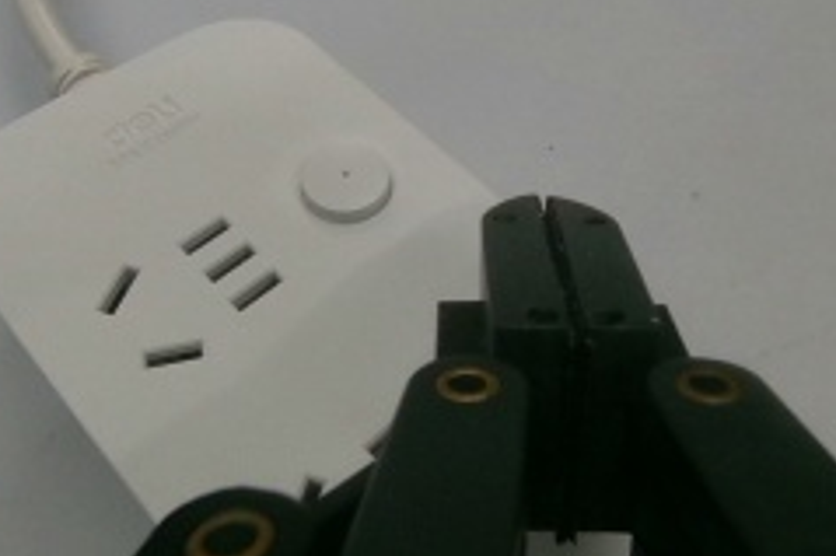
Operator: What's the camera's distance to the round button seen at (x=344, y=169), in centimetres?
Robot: It's 12.1 cm away.
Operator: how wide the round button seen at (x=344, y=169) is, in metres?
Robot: 0.014 m or so.
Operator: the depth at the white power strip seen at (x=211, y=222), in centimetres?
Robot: Looks like 11.5 cm.
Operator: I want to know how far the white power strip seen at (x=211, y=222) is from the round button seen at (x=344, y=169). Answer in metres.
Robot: Looks like 0.022 m.
